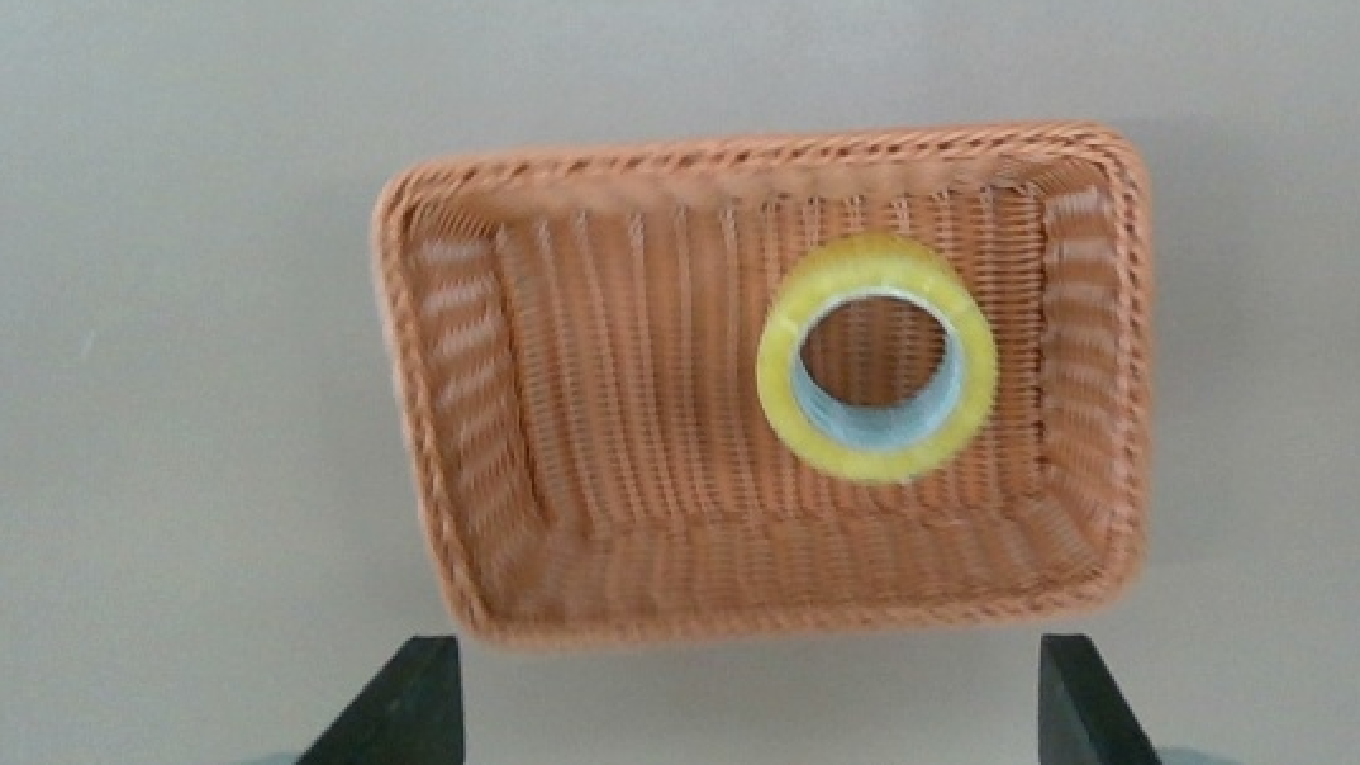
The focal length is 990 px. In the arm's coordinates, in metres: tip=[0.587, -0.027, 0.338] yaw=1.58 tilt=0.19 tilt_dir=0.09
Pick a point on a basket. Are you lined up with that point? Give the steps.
Basket: at (758, 621)
Spot straight below the gripper: (782, 223)
Gap right in the picture ≈ -0.017 m
Gap up in the picture ≈ -0.184 m
Picture right, in the arm's axes = (cos(yaw), sin(yaw)) = (cos(1.58), sin(1.58)) = (-0.009, 1.000)
Picture up, in the arm's axes = (-sin(yaw), cos(yaw)) = (-1.000, -0.009)
Move = gap right * picture right + gap up * picture up = -0.017 * (-0.009, 1.000) + (-0.184) * (-1.000, -0.009) = (0.184, -0.015) m
Target = tip + move = (0.587, -0.027) + (0.184, -0.015) = (0.771, -0.042) m
Distance to move = sqrt(0.184^2 + (-0.015)^2) = 0.185 m
Lined up (within 0.02 m)? 0.185 >= 0.02, so no
